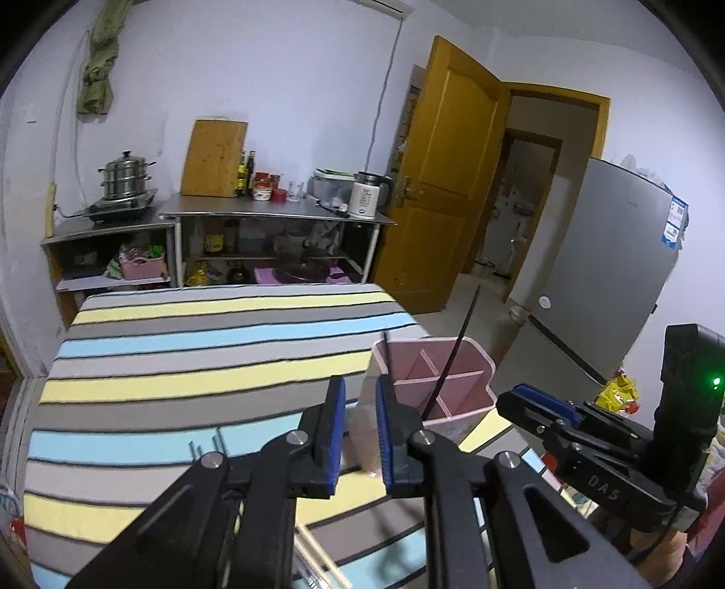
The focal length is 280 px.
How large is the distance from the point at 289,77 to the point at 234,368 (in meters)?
1.556

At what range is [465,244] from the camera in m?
1.951

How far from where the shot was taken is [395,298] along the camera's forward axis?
74.16 inches

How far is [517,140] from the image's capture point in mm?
2442

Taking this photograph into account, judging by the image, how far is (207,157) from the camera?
113.9 cm

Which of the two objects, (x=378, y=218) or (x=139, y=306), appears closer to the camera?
(x=139, y=306)

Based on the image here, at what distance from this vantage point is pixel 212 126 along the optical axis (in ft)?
3.505

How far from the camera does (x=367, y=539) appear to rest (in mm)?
219

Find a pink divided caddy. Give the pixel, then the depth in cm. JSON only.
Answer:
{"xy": [471, 362], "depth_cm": 33.4}

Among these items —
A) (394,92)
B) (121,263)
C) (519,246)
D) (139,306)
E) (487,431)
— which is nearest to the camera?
(487,431)

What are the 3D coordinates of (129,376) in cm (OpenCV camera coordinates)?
(-33.8, 9.9, 30.4)

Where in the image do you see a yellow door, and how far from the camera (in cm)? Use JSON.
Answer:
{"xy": [444, 181], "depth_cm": 153.6}

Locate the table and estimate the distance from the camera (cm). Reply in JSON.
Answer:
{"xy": [204, 353], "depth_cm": 39.4}

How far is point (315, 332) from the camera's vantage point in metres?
0.514

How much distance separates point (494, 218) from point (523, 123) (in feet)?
4.488

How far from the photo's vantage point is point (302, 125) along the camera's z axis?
130.9cm

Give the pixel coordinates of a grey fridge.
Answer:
(602,272)

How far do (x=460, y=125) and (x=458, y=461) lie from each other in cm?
181.4

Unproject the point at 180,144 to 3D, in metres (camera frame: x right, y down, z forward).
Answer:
(-0.931, -0.869, 1.055)

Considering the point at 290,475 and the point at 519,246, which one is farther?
the point at 519,246

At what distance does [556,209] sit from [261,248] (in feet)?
8.713
